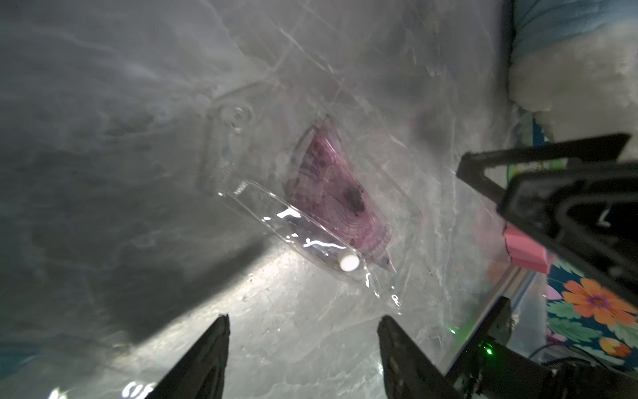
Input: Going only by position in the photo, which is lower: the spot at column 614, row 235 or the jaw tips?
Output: the jaw tips
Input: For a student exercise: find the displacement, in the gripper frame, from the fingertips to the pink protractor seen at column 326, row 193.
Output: right 1.2 cm / up 2.5 cm / forward 7.3 cm
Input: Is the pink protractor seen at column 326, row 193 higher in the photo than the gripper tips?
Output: yes
